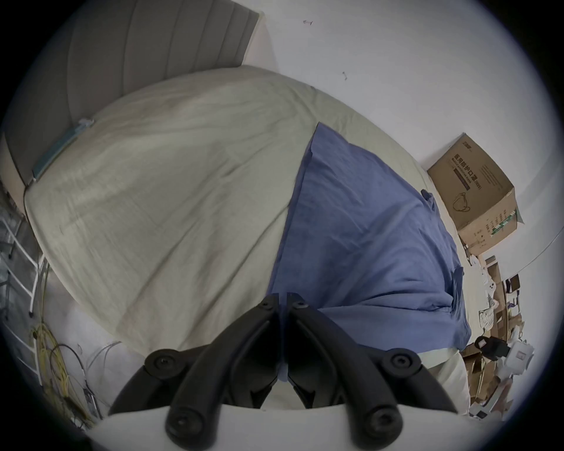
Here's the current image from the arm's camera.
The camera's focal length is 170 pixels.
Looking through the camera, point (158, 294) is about 0.103 m away.
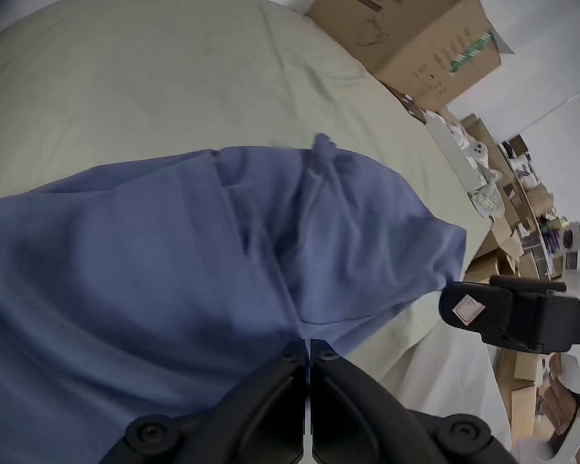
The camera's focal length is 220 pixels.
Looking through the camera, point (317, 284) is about 0.146 m away.
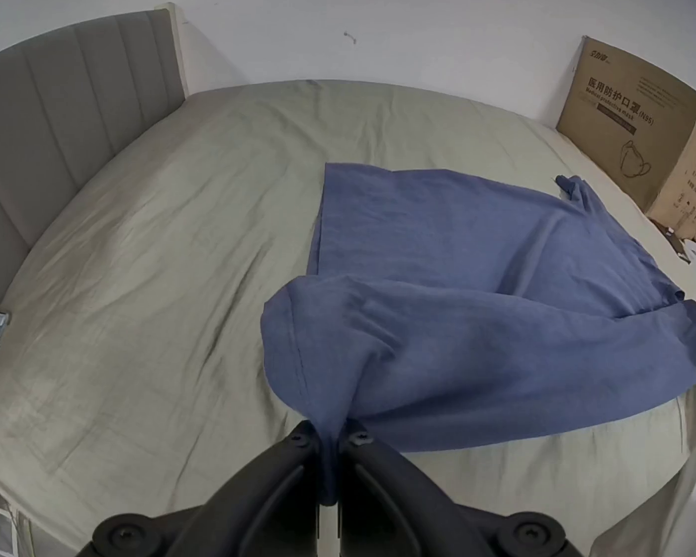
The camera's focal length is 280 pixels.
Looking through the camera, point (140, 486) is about 0.118 m away.
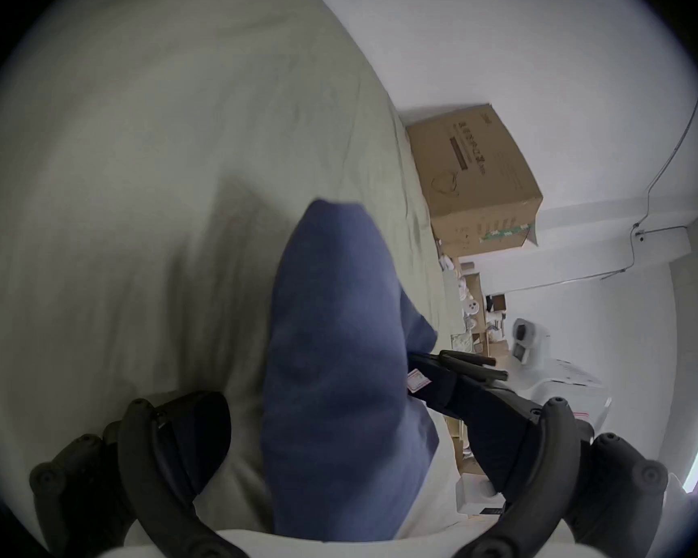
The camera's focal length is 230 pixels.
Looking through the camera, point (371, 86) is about 0.472 m away.
